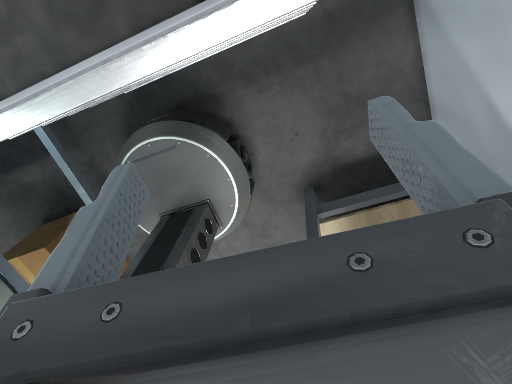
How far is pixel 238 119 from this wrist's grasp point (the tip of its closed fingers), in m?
1.215

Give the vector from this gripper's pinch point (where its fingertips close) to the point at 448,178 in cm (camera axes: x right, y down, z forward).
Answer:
(5.6, 1.6, -6.3)

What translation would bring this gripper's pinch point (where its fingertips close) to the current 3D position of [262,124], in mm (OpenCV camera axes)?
(30, -262, 1178)

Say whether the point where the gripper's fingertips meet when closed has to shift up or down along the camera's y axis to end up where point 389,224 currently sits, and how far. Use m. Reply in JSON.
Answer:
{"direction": "down", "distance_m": 0.026}

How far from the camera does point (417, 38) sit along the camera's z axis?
1.129m

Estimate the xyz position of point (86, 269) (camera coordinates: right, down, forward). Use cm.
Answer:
(-5.5, 2.5, 10.4)

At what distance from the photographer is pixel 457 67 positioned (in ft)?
2.980

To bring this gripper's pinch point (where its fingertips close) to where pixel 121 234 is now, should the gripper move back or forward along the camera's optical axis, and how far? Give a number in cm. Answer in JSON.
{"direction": "back", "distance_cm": 2.3}

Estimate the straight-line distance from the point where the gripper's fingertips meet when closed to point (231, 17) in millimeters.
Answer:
297

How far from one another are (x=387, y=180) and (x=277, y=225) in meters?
0.539

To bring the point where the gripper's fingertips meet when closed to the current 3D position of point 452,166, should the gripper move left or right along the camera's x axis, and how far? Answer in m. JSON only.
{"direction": "right", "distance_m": 0.058}

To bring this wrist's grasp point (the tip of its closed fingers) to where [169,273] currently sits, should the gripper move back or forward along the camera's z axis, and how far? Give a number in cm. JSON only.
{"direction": "back", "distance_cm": 8.2}

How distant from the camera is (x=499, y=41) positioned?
68.2 centimetres

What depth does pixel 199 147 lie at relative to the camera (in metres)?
1.132

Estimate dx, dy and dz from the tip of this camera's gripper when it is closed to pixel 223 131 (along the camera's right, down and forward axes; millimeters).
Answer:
(-121, -212, 1069)

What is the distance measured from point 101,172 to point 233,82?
77.3 centimetres

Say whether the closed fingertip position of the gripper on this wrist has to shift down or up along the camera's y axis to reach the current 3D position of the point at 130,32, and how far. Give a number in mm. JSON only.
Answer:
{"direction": "up", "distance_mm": 165}

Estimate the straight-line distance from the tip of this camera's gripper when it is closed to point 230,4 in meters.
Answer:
0.300

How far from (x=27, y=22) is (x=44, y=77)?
62 millimetres

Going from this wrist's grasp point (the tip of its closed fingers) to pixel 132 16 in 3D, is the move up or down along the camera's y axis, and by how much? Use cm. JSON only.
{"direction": "up", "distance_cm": 17.9}
